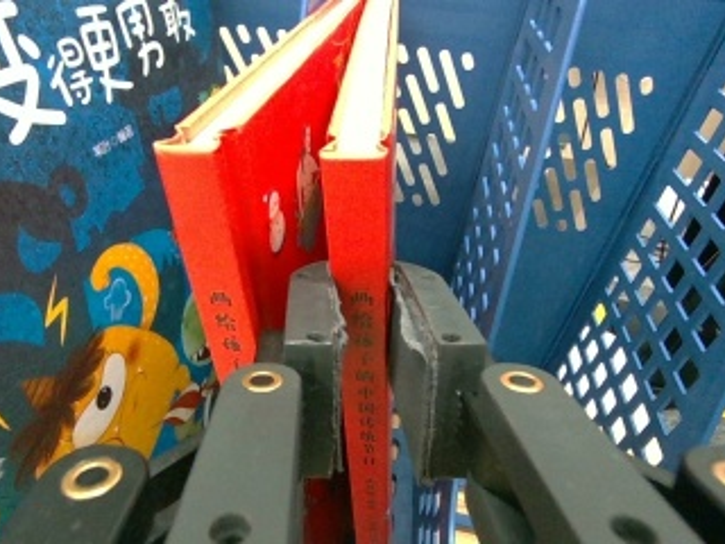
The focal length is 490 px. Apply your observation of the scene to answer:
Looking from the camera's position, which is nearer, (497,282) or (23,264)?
(23,264)

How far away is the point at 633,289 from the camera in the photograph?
0.259m

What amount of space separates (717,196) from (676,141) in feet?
0.150

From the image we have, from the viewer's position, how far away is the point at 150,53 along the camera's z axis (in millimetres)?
182

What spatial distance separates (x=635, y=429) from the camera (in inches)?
9.29

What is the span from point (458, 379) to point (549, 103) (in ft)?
0.387

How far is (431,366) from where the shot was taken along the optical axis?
0.076 m

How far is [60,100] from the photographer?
0.142 m

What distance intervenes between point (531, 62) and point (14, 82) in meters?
0.179

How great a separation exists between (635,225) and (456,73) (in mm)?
122

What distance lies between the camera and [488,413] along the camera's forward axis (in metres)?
0.068

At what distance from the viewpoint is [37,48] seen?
132 mm

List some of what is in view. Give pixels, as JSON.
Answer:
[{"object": "thin red hardcover book", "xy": [363, 193]}]

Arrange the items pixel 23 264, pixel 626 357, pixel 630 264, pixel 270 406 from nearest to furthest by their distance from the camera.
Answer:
pixel 270 406, pixel 23 264, pixel 626 357, pixel 630 264

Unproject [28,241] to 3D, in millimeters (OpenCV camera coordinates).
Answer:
(-97, -9, 134)

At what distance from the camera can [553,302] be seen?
1.046 ft

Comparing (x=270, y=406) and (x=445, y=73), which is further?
(x=445, y=73)

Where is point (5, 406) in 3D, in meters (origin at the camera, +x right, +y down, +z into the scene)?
(-0.103, 0.039, 0.132)
